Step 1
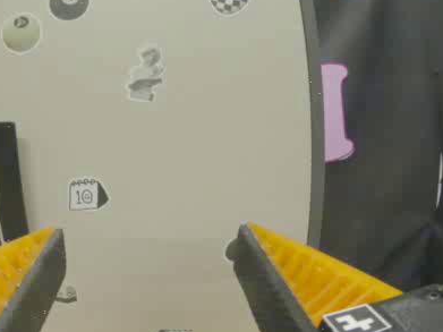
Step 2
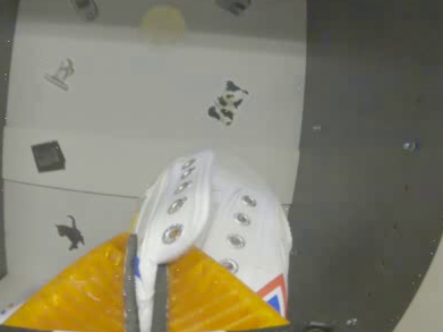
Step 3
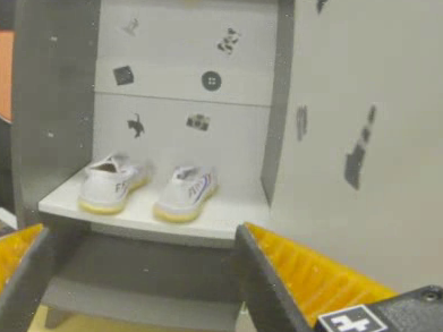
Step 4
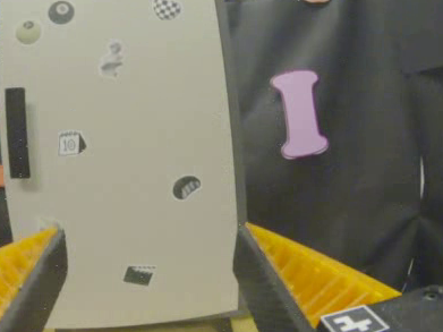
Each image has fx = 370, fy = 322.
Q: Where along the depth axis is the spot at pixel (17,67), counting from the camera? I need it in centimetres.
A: 45.4 centimetres.
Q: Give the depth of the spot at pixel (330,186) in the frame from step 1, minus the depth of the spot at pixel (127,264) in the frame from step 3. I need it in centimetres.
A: 63.8 centimetres.
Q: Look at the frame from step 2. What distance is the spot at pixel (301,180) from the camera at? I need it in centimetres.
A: 41.0 centimetres.
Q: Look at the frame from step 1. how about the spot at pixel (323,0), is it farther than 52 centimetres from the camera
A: Yes.
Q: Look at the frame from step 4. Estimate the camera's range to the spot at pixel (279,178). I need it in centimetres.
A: 119.0 centimetres.
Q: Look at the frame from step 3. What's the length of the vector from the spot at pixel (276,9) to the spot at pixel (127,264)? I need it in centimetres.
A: 63.0 centimetres.
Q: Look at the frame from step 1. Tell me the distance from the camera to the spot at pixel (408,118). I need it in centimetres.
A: 109.3 centimetres.
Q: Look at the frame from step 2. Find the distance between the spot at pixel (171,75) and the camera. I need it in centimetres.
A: 39.2 centimetres.
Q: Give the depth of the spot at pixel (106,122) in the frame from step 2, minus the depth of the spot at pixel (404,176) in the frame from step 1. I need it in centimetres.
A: -77.2 centimetres.
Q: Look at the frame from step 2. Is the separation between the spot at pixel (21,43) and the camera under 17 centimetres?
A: No.
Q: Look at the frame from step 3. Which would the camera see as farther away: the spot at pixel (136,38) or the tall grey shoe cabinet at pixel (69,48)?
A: The spot at pixel (136,38).
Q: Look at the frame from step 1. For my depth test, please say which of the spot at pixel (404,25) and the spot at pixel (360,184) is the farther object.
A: The spot at pixel (360,184).
